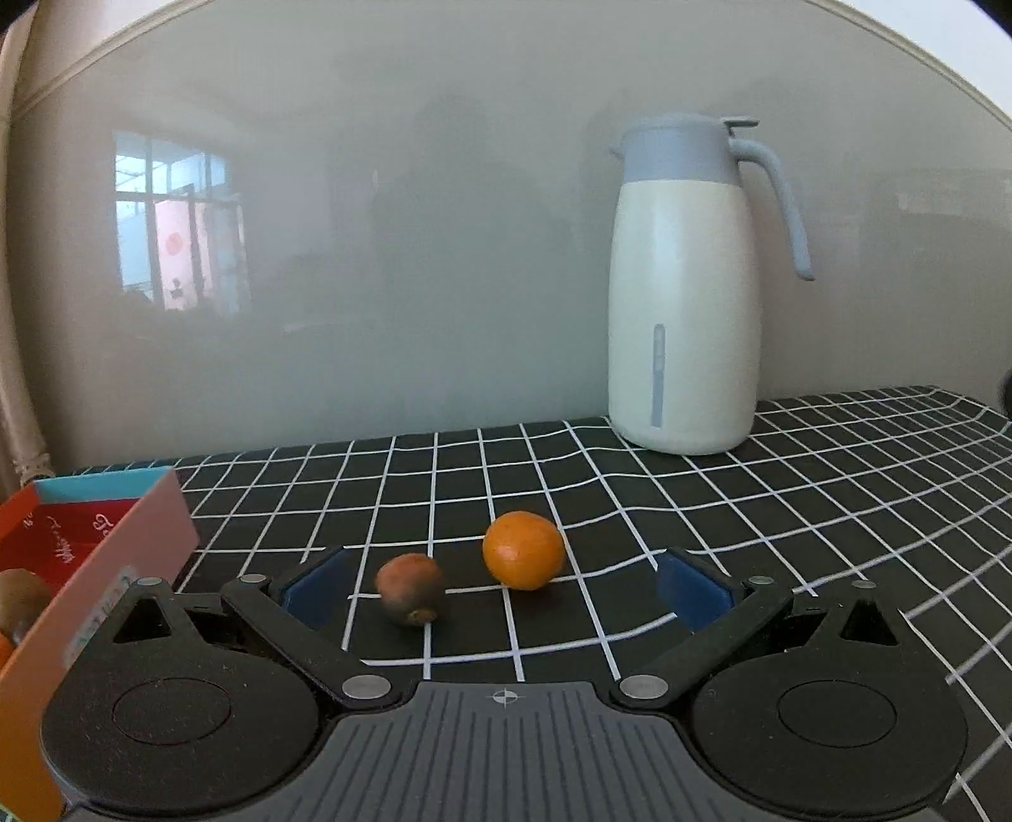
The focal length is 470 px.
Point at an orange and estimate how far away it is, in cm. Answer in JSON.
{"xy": [522, 546], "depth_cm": 21.0}
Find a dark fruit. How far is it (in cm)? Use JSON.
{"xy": [409, 583], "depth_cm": 19.4}
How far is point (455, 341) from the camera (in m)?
0.416
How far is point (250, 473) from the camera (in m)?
0.361
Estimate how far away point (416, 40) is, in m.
0.315
